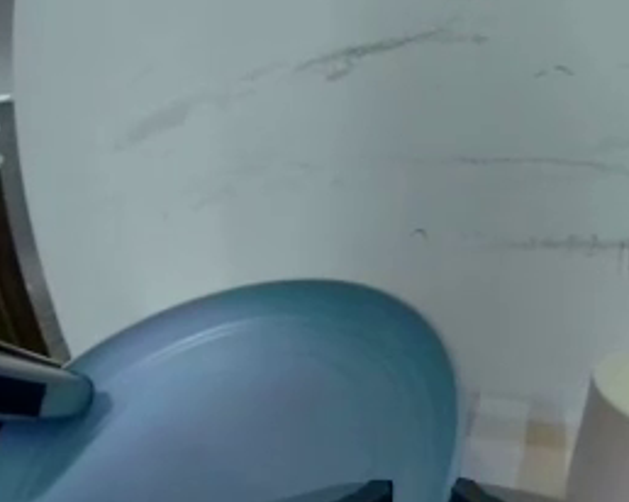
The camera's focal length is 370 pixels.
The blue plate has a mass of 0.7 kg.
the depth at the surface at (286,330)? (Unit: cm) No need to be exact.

22 cm

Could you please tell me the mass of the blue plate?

0.7 kg

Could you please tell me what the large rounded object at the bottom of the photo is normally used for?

Serving or holding food

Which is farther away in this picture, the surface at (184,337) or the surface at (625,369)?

the surface at (184,337)

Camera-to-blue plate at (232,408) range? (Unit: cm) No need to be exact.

19 cm

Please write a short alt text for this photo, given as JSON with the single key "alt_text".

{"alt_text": "Close-up view of a blue plate on a white tabletop with grey marble-like veins"}

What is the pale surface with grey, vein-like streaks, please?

A marble-patterned tabletop

